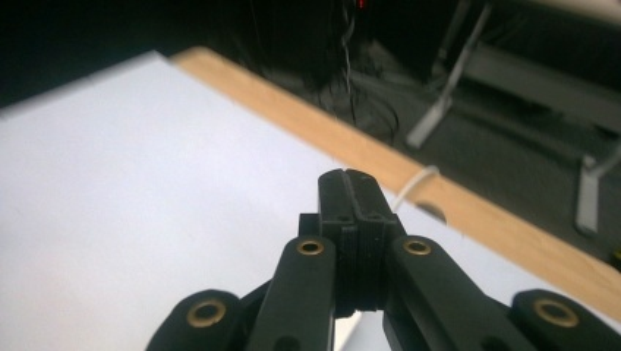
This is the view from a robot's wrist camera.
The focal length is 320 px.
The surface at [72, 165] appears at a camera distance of 15.6 in.
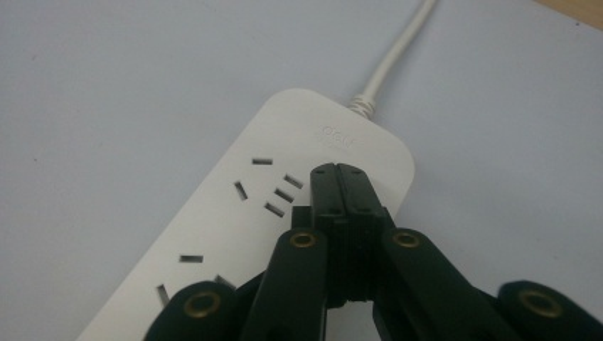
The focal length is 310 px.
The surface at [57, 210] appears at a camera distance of 5.4 in.
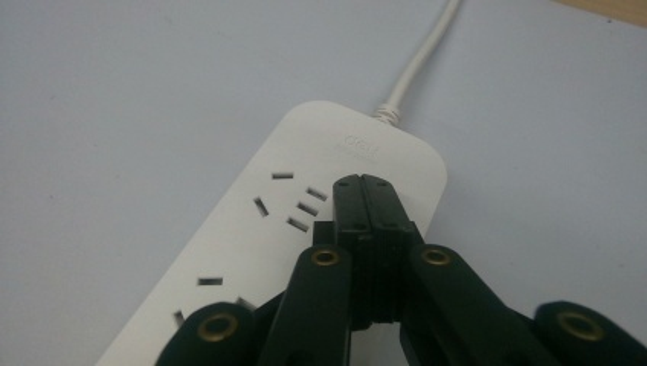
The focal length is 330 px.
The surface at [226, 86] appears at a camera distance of 7.2 in.
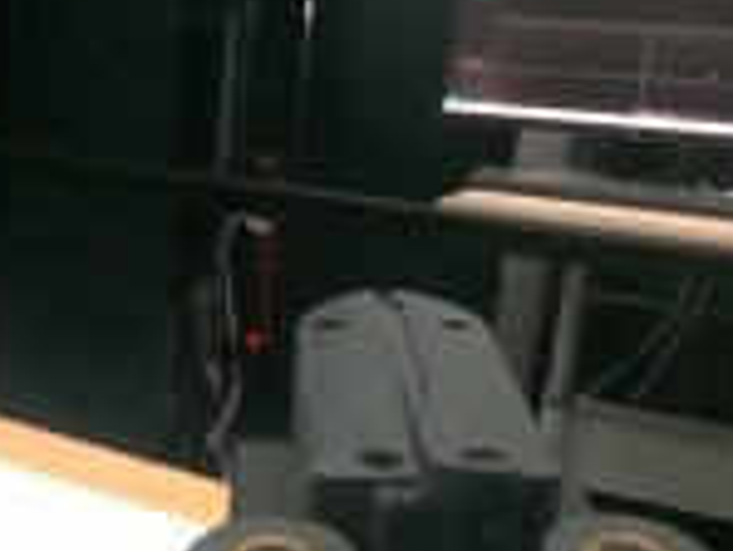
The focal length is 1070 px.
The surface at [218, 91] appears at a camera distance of 85.8 in.
